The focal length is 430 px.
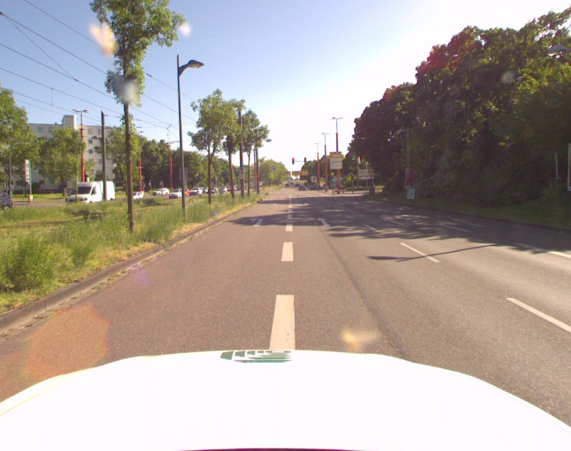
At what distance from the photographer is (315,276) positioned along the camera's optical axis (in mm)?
7527

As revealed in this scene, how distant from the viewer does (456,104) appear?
1066 inches

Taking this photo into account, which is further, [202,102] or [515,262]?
[202,102]

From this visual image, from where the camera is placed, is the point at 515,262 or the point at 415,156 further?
the point at 415,156

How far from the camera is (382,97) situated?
176ft

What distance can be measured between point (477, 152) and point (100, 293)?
26785 mm

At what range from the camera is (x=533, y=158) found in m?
26.1

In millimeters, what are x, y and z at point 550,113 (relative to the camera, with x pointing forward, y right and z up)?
(20049, 11702, 4983)

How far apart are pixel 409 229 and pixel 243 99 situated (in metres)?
17.7

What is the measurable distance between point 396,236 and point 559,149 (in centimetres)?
1208

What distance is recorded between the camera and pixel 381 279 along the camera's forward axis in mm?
7346

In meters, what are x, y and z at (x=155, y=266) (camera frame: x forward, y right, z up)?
(8.41, -2.59, -0.78)

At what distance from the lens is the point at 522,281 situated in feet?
23.7

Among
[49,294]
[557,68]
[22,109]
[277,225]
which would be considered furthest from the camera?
[22,109]

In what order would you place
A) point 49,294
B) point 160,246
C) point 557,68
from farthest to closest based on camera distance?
1. point 557,68
2. point 160,246
3. point 49,294

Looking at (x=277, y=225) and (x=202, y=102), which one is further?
(x=202, y=102)

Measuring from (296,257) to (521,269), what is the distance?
417 cm

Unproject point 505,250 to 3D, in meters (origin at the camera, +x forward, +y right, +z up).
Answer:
(10.67, 5.06, -0.52)

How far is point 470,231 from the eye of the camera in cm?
1479

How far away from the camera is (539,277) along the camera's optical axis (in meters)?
7.56

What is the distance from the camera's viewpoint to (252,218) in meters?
20.8

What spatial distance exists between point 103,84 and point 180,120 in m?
4.94

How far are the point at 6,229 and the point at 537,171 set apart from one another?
2733 centimetres
